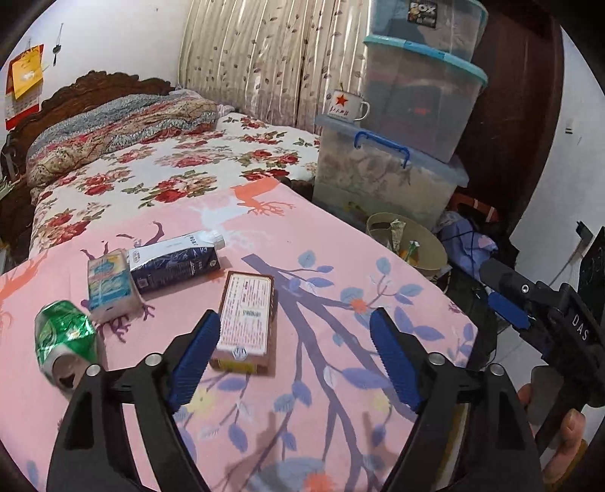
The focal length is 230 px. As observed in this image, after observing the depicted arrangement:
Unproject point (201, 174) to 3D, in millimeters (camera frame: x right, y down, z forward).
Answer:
(-333, -281, 731)

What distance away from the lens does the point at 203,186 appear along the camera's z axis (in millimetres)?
661

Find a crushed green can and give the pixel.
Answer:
(62, 342)

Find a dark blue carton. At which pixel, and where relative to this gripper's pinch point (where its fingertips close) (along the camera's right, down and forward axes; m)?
(174, 260), offset (-0.150, -0.027, 0.127)

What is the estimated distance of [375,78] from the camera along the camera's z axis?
0.487 m

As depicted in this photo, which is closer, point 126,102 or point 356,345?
point 356,345

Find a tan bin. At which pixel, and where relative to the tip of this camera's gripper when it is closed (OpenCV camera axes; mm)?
[411, 248], offset (293, -50, 409)

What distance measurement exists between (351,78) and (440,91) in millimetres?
777

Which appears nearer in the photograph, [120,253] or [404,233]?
[120,253]

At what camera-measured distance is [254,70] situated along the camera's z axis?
123.4 cm

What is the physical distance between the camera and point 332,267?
0.360m

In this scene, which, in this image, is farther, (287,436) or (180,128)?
(180,128)

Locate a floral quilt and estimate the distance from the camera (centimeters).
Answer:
[159,166], 77.6 centimeters

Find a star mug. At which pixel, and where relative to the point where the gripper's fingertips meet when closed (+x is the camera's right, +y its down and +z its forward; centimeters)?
(346, 106), offset (13.8, -44.6, 40.8)

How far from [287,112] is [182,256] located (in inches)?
55.44

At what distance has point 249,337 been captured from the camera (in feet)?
0.716

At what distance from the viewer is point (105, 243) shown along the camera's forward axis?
31.8 centimetres

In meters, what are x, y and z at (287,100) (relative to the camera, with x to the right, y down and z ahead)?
(-0.060, -0.994, 1.261)

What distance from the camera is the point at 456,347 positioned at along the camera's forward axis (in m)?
0.268

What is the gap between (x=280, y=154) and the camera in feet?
3.254

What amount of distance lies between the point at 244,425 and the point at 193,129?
1.493 metres

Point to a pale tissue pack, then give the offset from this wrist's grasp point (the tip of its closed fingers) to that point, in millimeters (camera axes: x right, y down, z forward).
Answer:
[110, 284], offset (-227, 2, 83)

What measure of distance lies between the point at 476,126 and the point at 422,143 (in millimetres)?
902
